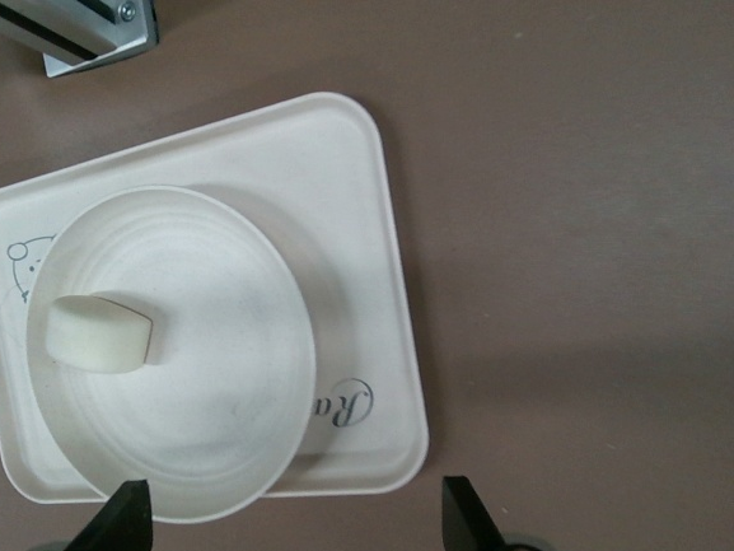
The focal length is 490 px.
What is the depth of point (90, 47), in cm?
29.3
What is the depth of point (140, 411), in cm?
32.6
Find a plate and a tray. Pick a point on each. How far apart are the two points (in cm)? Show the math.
Plate: at (206, 423), depth: about 31.1 cm
Tray: at (297, 166), depth: about 27.7 cm
Offset across the image: about 16.4 cm
Depth offset = 31.1 - 27.7 = 3.4 cm
Distance = sqrt(offset across the image^2 + depth offset^2) = sqrt(16.4^2 + 3.4^2) = 16.7 cm
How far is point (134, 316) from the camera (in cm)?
30.8
